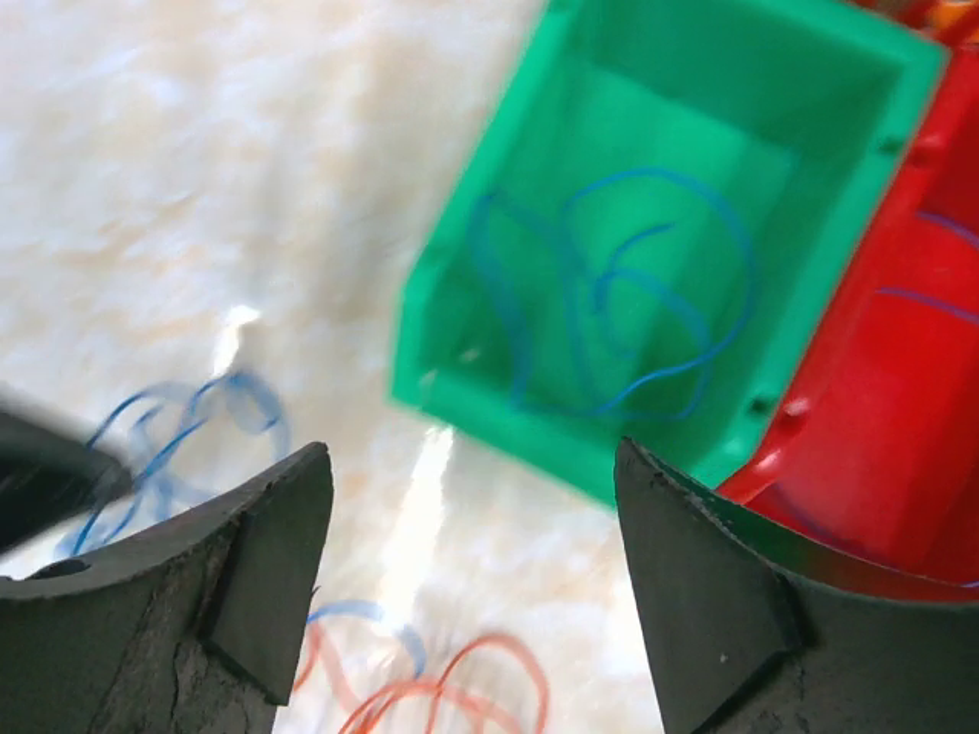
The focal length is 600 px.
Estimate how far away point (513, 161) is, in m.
0.196
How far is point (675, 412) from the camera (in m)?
0.252
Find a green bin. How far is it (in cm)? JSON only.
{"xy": [678, 175], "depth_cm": 26.0}
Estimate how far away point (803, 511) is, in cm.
25.4
